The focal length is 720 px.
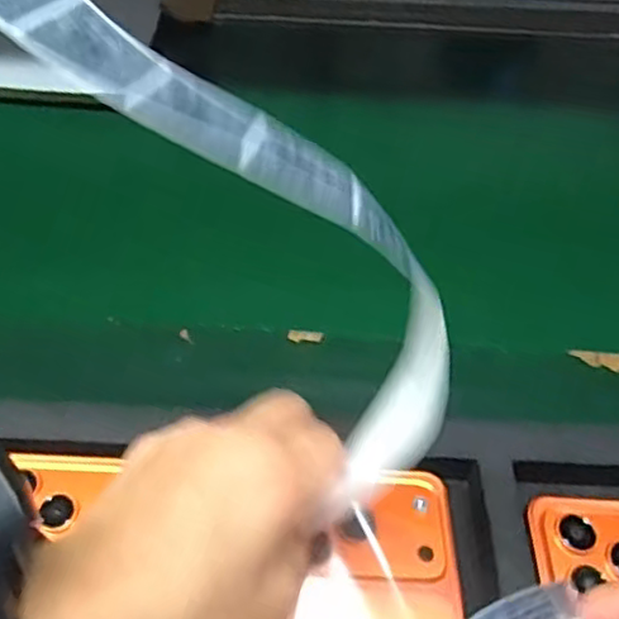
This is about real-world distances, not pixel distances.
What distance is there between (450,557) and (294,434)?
3.91 inches

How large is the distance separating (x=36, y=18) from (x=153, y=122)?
49mm

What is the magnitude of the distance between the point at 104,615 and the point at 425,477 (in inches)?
6.25

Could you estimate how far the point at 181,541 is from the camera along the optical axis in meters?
0.226

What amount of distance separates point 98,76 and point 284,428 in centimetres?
13.4

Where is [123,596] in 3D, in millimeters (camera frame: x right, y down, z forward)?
(-56, 85, 217)

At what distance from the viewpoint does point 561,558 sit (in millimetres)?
309

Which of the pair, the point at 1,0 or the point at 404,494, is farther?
the point at 404,494

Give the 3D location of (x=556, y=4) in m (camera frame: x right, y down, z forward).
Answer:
(0.289, -0.360, 0.840)

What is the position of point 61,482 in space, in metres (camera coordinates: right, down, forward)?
(-0.110, 0.076, 0.315)

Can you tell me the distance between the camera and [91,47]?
21.3 centimetres

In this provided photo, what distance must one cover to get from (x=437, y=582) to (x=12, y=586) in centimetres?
17.2

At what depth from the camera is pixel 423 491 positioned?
1.052 feet

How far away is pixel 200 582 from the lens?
8.76 inches

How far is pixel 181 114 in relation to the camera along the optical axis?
213 millimetres

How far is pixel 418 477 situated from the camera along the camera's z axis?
32.5cm

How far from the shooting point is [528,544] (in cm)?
31.2

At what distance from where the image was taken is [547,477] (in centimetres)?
33.1

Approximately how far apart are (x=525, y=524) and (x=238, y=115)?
0.685ft
